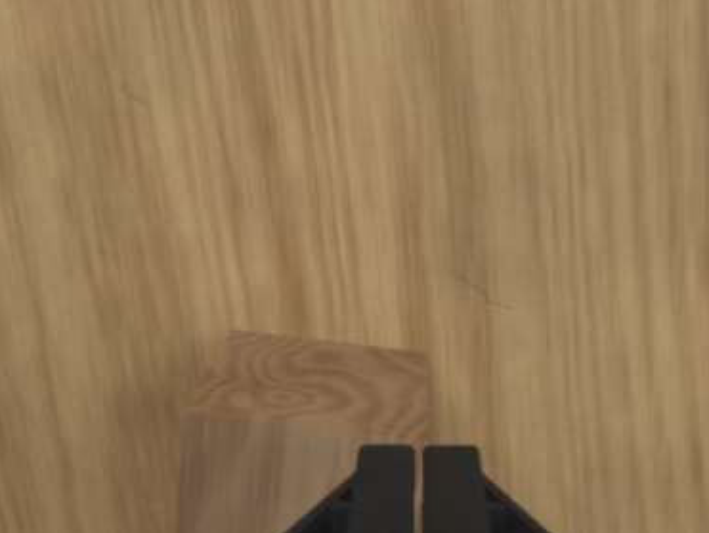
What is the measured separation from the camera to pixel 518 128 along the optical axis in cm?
20.4

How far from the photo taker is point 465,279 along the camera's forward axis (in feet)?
0.70

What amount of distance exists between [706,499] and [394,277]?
9.4 centimetres

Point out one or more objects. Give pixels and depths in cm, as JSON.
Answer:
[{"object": "block", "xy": [281, 444], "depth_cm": 17.8}]

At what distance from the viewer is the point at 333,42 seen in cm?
20.2

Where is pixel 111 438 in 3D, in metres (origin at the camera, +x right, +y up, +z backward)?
(-0.058, -0.041, -0.231)

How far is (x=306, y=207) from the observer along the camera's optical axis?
212 millimetres

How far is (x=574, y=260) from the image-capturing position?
0.692ft

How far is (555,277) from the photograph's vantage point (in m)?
0.21

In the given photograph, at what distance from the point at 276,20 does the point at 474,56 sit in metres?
0.04

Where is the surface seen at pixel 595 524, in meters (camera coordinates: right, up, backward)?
(0.059, -0.064, -0.229)

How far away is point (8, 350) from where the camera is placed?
22.6 centimetres

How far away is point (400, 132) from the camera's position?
0.676ft
